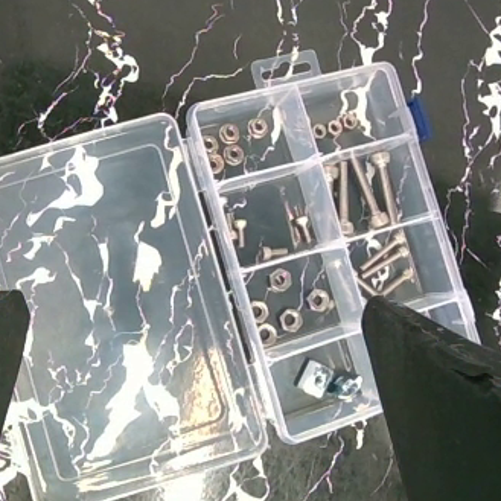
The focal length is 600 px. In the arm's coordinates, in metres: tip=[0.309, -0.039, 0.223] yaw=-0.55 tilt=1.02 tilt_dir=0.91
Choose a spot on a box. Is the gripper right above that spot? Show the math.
Box: pixel (145, 389)
Where the gripper would land: (135, 315)
Error right in the picture ~ 0.008 m
Error up in the picture ~ -0.043 m
Picture right, in the arm's axes = (cos(yaw), sin(yaw)) = (cos(-0.55), sin(-0.55)) = (0.853, -0.523)
Picture up, in the arm's axes = (-sin(yaw), cos(yaw)) = (0.523, 0.853)
Move = error right * picture right + error up * picture up = 0.008 * (0.853, -0.523) + (-0.043) * (0.523, 0.853) = (-0.016, -0.041) m
Goal = tip + move = (0.309, -0.039) + (-0.016, -0.041) = (0.293, -0.080) m
Length of the move = sqrt((-0.016)**2 + (-0.041)**2) = 0.044 m
Lined up (within 0.02 m)? 0.044 >= 0.02, so no
